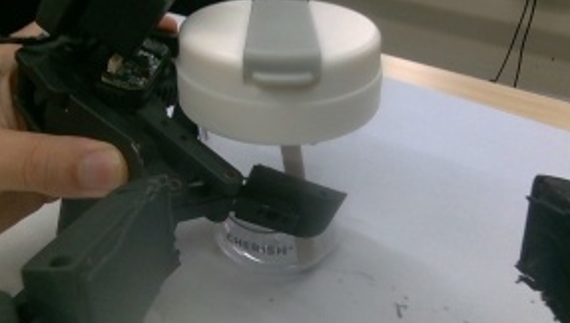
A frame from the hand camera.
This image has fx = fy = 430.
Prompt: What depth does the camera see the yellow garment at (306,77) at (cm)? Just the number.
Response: Not visible.

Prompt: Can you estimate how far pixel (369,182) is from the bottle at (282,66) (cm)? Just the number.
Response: 15.4

